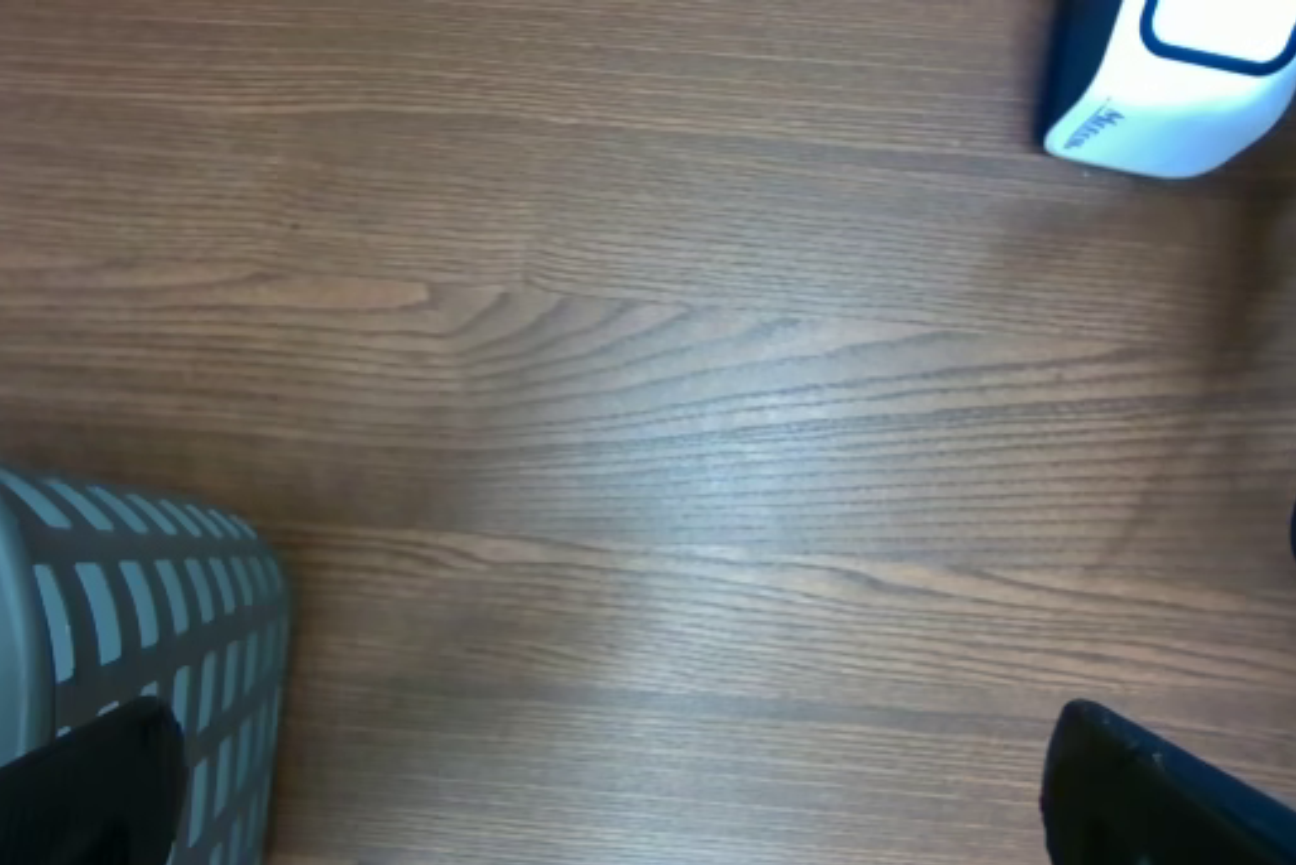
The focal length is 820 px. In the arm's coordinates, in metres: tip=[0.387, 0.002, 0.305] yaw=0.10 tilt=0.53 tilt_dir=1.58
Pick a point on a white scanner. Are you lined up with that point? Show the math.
White scanner: at (1173, 71)
Spot straight below the gripper: (570, 565)
Offset right in the picture ≈ 0.268 m
Offset up in the picture ≈ 0.225 m
Picture right, in the arm's axes = (cos(yaw), sin(yaw)) = (cos(0.10), sin(0.10)) = (0.995, 0.100)
Picture up, in the arm's axes = (-sin(yaw), cos(yaw)) = (-0.100, 0.995)
Move = offset right × picture right + offset up × picture up = 0.268 × (0.995, 0.100) + 0.225 × (-0.100, 0.995) = (0.244, 0.251) m
Target = tip + move = (0.387, 0.002) + (0.244, 0.251) = (0.631, 0.253) m
Distance to move = √(0.244² + 0.251²) = 0.350 m
Lined up (within 0.02 m)? 0.350 ≥ 0.02, so no
